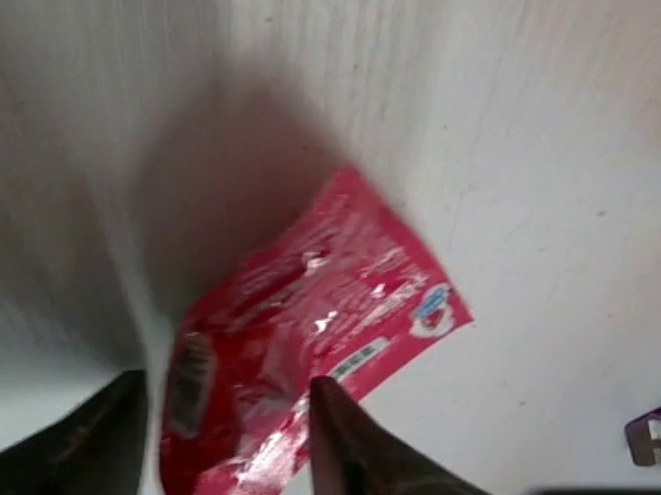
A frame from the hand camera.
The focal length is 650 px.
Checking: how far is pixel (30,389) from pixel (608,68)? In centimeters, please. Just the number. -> 13.6
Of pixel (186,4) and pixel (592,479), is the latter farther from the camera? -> Yes
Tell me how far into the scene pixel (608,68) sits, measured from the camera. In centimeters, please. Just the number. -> 13.8
